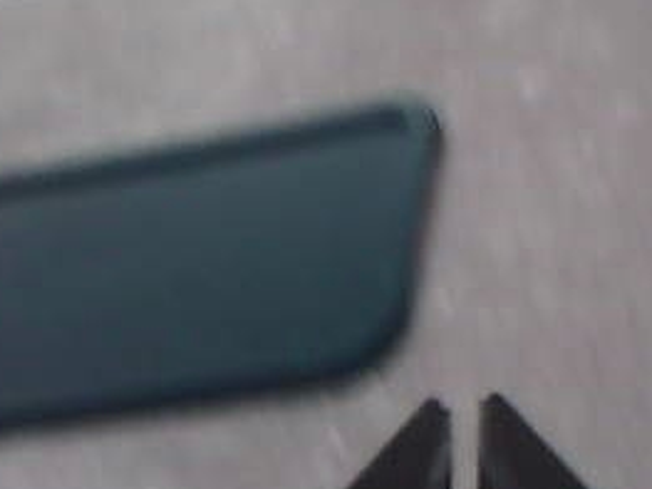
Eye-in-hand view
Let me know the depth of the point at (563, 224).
Depth: 37.7cm.
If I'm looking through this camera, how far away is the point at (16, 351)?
The point at (16, 351) sits about 41.8cm away.
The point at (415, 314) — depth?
36.5cm, roughly.
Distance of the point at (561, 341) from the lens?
Its depth is about 33.2cm.
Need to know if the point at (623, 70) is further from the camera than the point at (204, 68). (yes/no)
No
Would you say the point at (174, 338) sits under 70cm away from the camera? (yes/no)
Yes
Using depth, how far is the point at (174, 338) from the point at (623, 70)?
Estimated: 20.7cm.
